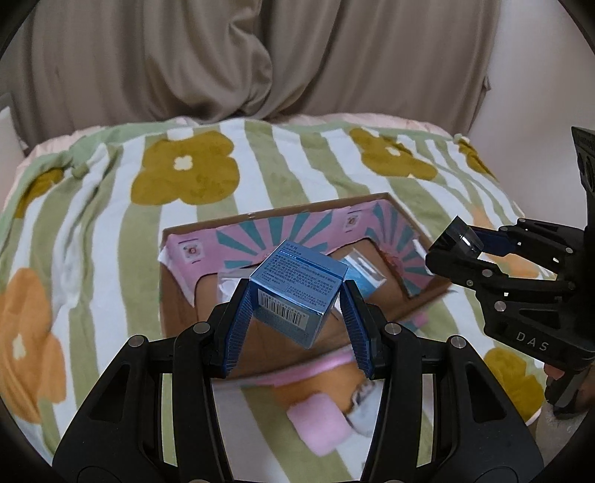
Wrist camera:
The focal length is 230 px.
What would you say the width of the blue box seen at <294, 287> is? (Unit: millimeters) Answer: 40mm
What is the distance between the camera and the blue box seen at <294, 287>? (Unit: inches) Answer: 4.0in
